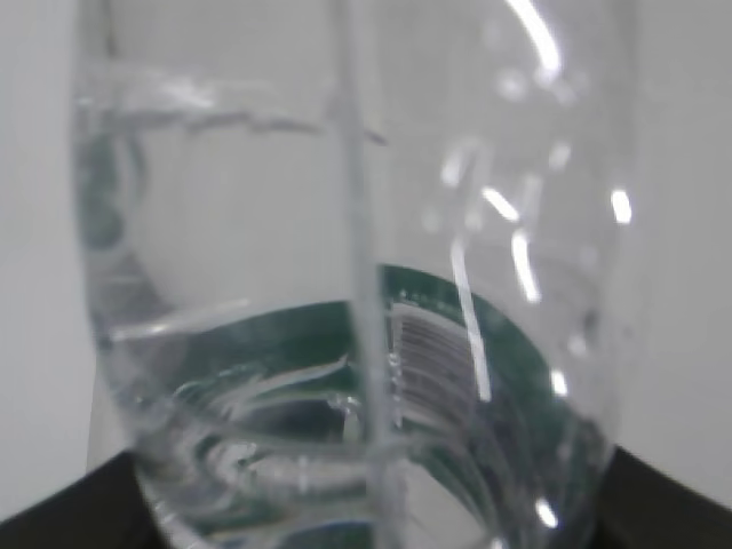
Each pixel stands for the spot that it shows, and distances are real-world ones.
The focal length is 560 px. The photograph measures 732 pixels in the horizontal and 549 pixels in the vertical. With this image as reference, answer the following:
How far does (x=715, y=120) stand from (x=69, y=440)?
486 millimetres

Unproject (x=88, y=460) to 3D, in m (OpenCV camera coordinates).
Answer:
(-0.214, 0.158, 0.433)

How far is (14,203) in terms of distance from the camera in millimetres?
373

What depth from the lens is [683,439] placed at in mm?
324

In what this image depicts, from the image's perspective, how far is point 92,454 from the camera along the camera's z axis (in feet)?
1.441

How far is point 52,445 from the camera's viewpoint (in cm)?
38.9

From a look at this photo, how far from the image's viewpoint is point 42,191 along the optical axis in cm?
40.7

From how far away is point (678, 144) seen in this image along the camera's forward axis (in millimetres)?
346

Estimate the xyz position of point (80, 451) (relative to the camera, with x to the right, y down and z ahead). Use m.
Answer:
(-0.215, 0.148, 0.423)

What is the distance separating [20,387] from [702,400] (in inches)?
16.36

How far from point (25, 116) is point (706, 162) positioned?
1.471 feet

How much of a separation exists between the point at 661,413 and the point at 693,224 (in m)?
0.113

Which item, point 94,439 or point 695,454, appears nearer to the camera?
point 695,454

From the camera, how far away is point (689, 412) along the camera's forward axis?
32.6 centimetres

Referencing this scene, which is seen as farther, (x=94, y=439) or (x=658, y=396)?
(x=94, y=439)

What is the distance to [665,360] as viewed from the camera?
333mm

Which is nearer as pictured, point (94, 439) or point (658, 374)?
point (658, 374)

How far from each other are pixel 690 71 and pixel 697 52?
14 millimetres

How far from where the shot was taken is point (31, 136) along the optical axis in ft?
1.310

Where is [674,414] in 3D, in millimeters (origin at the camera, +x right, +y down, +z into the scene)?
(177, 93, 328)

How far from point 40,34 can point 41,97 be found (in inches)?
1.97
